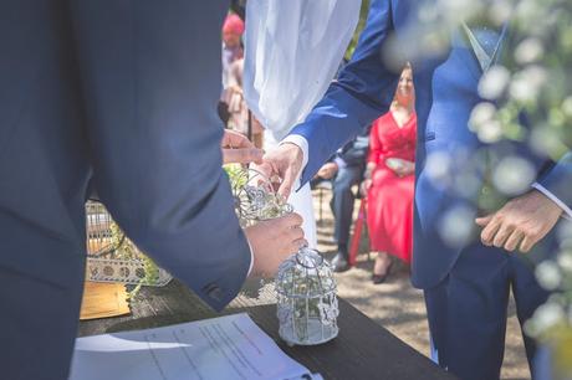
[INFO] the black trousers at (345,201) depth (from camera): 487 centimetres.
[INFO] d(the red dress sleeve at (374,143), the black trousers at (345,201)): 38 centimetres.
